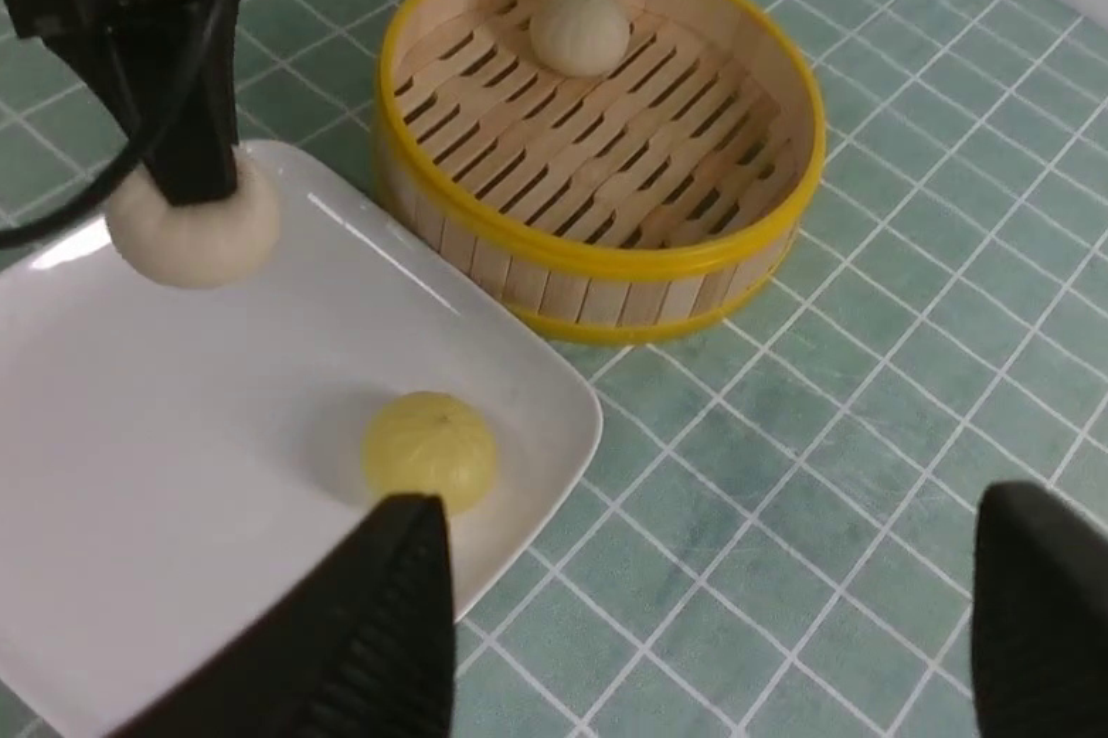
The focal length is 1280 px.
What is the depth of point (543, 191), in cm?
63.4
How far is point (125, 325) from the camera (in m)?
0.562
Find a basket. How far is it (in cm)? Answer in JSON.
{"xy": [604, 194], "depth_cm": 64.2}
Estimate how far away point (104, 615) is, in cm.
48.4
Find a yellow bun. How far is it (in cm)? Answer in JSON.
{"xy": [427, 445], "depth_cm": 51.1}
